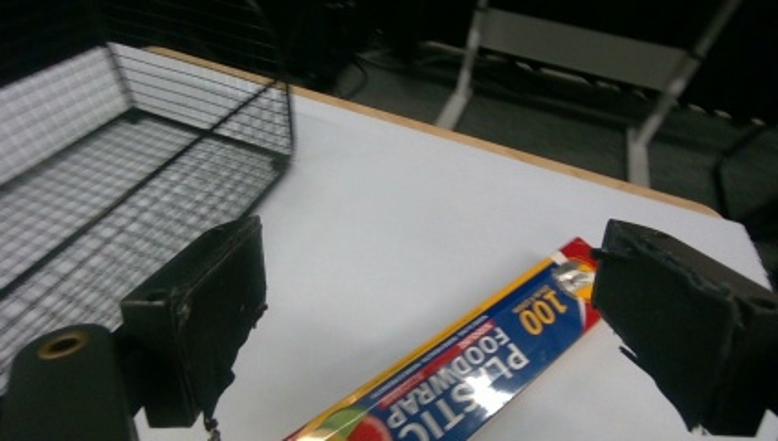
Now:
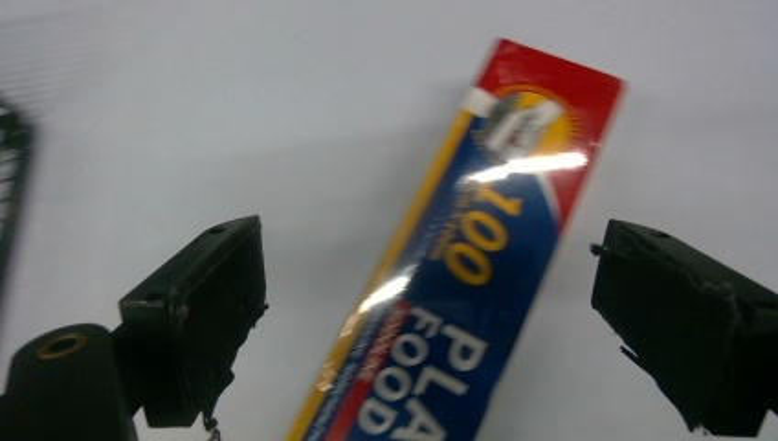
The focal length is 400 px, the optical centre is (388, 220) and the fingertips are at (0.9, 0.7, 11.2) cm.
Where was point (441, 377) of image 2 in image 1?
[500, 365]
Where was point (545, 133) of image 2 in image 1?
[588, 285]
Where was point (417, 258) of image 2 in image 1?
[505, 309]
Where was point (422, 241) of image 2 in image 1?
[510, 303]
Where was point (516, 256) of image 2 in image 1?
[557, 330]
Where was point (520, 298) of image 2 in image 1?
[553, 350]
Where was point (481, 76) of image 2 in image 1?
[563, 248]
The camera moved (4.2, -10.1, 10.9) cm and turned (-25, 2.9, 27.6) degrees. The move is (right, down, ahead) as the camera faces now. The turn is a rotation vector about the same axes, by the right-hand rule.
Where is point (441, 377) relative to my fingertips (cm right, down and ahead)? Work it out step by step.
In image 1: (500, 365)
Lens distortion: small
Without the rotation = (500, 365) rotated by (25, -2.9, -27.6) degrees = (487, 130)
Parallax in y = 130 - 377 = -247 px
Pixels from centre = 130 - 220 = -90 px
Depth = (focal length * move down - pixels from centre * move ahead) / parallax = (400 * (-10.1) - (-90) * 10.9) / (-247) = (-4040 - (-981)) / (-247) = -3059 / (-247) = 12.4 cm
Right of the camera = (x - centre x) * depth / focal length = (441 - 388) * 12.4 / 400 = 1.6 cm
Down from the camera = (y - centre y) * depth / focal length = (377 - 220) * 12.4 / 400 = 4.9 cm
Offset = (right, down, depth) - fingertips = (1.6, 4.9, 12.4) - (0.9, 0.7, 11.2) = (0.7, 4.2, 1.2) cm
If I closed now, would that point be between the fingertips? no
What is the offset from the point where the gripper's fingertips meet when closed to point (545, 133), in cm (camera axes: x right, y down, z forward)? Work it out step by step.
In image 1: (588, 285)
Lens distortion: small
Without the rotation = (588, 285) rotated by (25, -2.9, -27.6) degrees = (542, 11)
Parallax in y = 11 - 133 = -122 px
Pixels from centre = 11 - 220 = -209 px
Depth = (focal length * move down - pixels from centre * move ahead) / parallax = (400 * (-10.1) - (-209) * 10.9) / (-122) = (-4040 - (-2278.1)) / (-122) = -1761.9 / (-122) = 14.4 cm
Right of the camera = (x - centre x) * depth / focal length = (545 - 388) * 14.4 / 400 = 5.7 cm
Down from the camera = (y - centre y) * depth / focal length = (133 - 220) * 14.4 / 400 = -3.1 cm
Offset = (right, down, depth) - fingertips = (5.7, -3.1, 14.4) - (0.9, 0.7, 11.2) = (4.8, -3.8, 3.2) cm
If I closed now, would that point be between the fingertips? no
